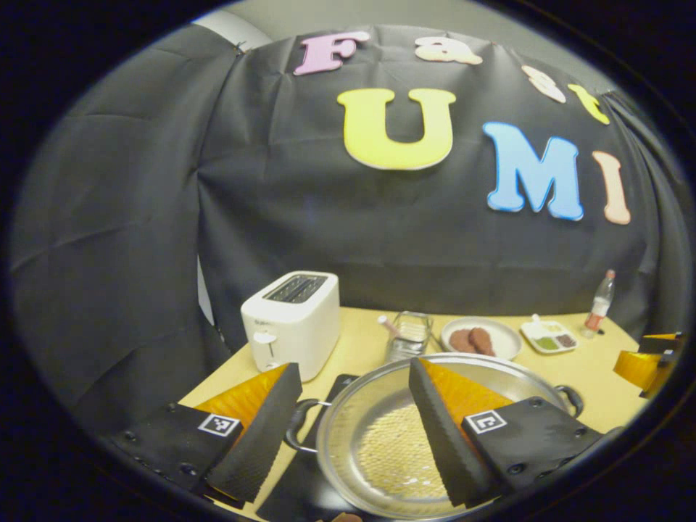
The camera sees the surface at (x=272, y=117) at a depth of 639 mm.
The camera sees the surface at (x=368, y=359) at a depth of 483 mm.
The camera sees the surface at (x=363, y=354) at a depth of 499 mm.
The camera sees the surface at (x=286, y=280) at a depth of 530 mm.
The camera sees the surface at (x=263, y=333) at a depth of 367 mm.
